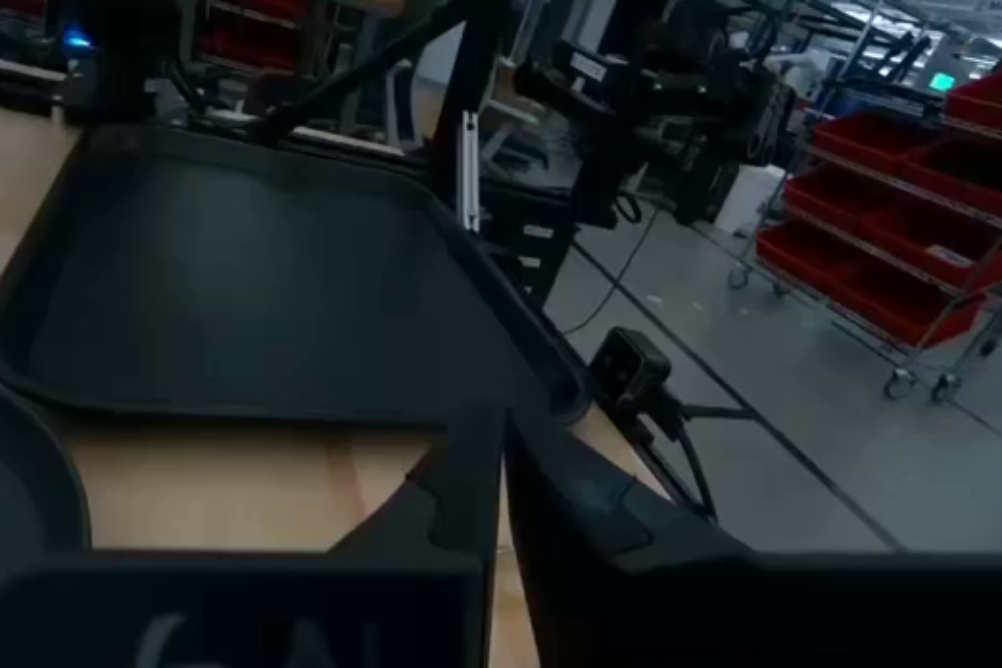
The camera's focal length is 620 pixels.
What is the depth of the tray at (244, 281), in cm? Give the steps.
Real size ≈ 35.4 cm
Edge pixels: (8, 266), (509, 284)
Apparent size = √((509 - 8)² + (284 - 266)²) = 501 px
Distance from the camera = focal length · real size / apparent size = 620 · 35.4 / 501 = 43.8 cm
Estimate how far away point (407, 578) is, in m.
0.035
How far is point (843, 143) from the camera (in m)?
2.763
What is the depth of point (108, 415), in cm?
27.9
